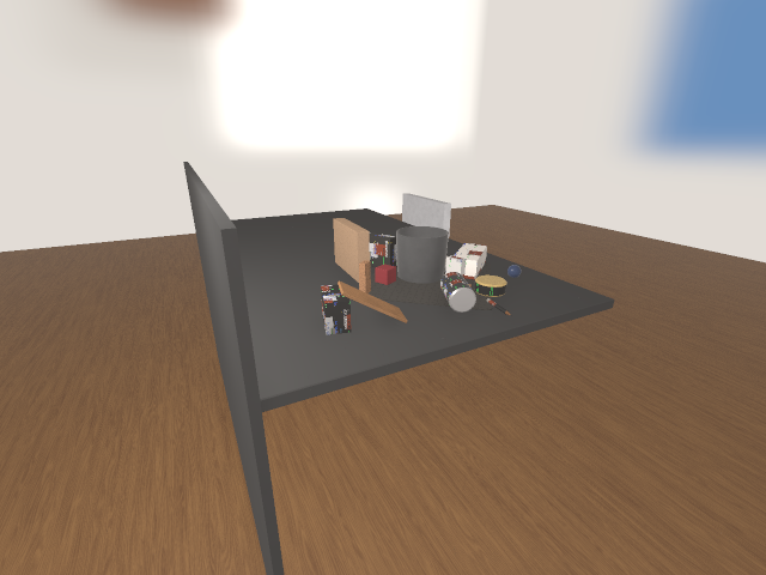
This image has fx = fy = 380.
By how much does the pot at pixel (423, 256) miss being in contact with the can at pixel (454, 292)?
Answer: 86 mm.
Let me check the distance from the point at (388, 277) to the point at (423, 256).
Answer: 115 mm.
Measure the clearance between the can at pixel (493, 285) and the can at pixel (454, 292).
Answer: 37 mm.
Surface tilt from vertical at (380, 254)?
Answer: 0°.
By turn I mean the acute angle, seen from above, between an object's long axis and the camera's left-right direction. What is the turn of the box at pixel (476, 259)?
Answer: 67°.
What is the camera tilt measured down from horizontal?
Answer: 21°.
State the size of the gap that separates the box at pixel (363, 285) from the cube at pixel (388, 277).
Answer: 67 mm.
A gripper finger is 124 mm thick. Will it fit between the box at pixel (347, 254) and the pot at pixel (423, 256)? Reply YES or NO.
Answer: NO.
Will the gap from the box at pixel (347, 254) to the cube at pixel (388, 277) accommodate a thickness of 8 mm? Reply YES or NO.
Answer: YES.
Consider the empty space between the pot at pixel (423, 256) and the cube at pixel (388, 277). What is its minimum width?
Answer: 19 mm.
